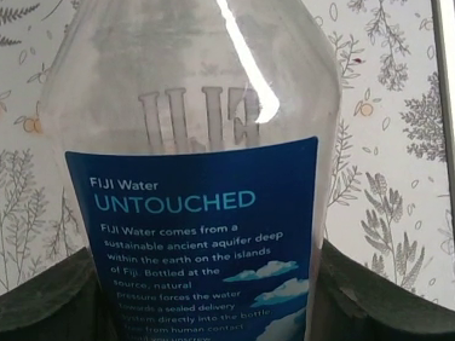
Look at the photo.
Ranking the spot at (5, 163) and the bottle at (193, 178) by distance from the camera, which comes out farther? The spot at (5, 163).
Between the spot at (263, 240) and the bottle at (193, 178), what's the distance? 1.7 centimeters.
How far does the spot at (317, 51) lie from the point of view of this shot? 8.0 centimeters.
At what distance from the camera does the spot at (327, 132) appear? 7.9 centimeters.
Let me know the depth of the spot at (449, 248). 28.8 centimeters.
